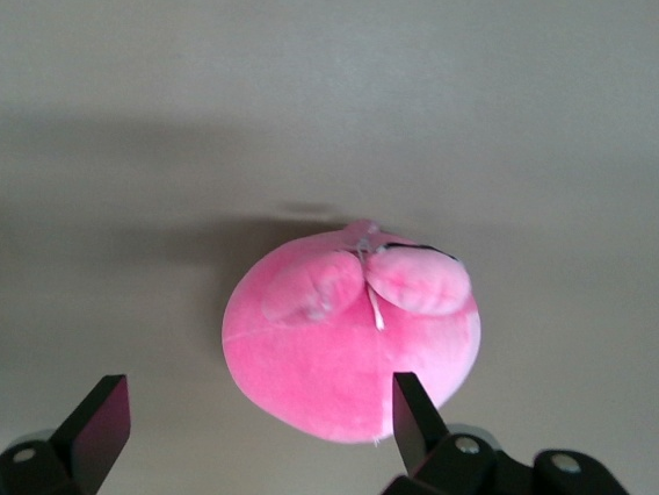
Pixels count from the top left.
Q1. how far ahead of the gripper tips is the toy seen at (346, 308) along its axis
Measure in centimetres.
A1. About 8.4 centimetres.

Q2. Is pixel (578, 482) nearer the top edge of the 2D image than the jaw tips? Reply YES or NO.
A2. NO.

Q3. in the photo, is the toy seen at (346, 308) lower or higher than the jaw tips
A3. Higher.

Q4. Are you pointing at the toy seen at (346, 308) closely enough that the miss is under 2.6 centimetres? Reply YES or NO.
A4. NO

